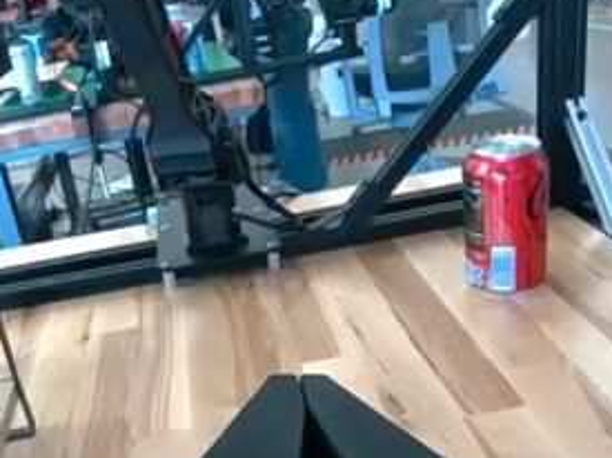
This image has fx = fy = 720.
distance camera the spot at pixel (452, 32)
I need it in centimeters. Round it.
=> I'd say 291 centimeters.
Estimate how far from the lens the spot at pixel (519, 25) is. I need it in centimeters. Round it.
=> Roughly 72 centimeters.
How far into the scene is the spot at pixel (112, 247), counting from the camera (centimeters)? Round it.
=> 80 centimeters.
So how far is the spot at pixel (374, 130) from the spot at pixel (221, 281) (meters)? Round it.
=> Somewhere around 2.30 meters.
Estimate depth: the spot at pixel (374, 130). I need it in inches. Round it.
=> 116 inches.
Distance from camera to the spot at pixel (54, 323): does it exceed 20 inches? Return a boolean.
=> True
